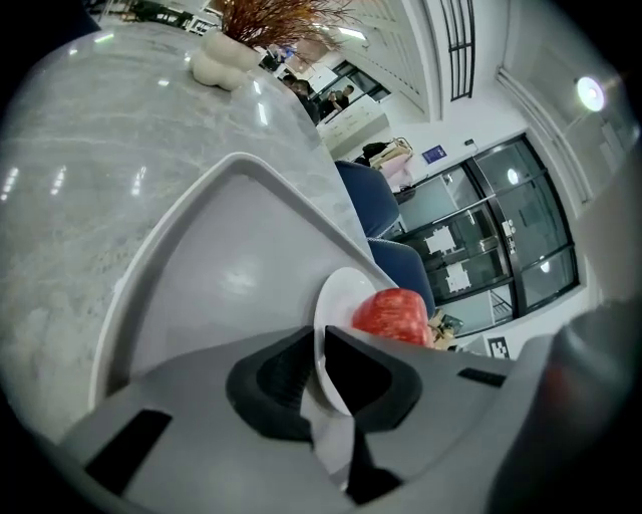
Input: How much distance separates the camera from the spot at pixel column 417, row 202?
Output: 2.84 m.
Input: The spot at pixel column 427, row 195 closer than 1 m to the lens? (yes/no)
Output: No.
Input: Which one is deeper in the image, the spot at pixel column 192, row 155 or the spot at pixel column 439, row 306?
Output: The spot at pixel column 439, row 306.
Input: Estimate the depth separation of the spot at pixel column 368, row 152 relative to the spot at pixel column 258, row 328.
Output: 2.45 m.
